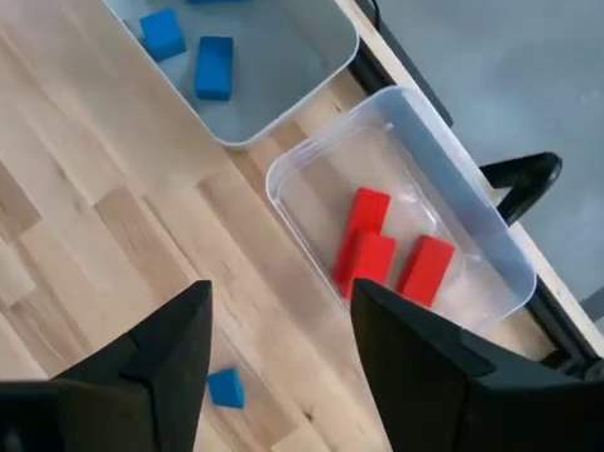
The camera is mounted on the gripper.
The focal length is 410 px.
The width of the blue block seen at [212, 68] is 3.2 cm.
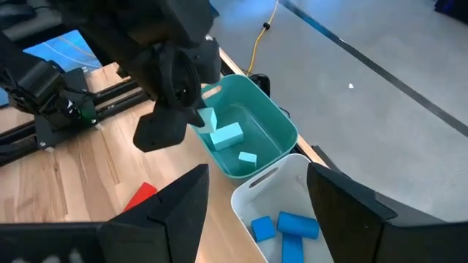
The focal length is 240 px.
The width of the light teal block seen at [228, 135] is 3.8 cm.
